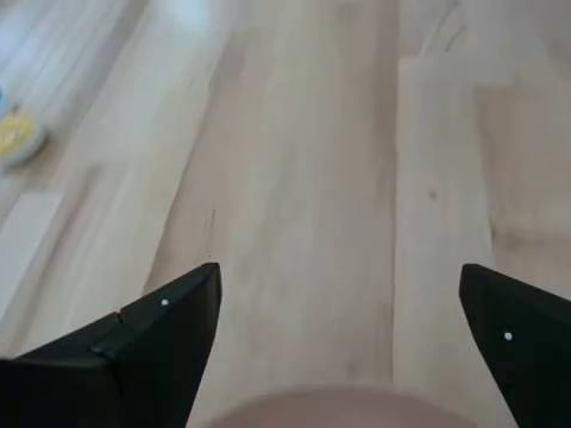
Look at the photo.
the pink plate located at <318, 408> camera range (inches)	6
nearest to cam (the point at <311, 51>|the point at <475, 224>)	point at <475, 224>
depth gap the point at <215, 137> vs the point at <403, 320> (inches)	4
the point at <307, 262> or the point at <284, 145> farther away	point at <284, 145>
